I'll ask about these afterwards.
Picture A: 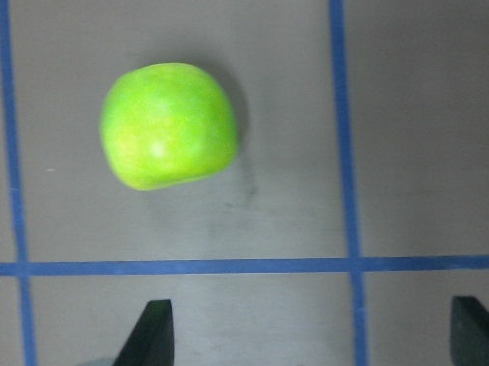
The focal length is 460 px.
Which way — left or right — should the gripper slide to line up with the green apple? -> Left.
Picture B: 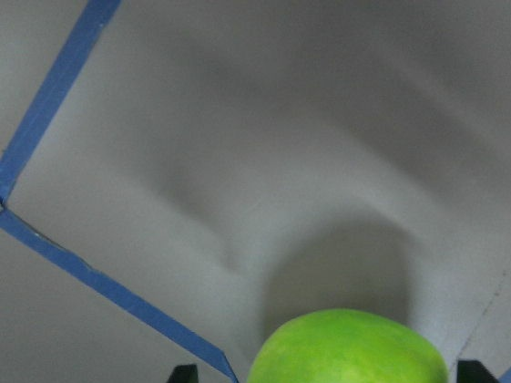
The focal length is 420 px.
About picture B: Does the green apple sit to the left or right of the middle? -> Right.
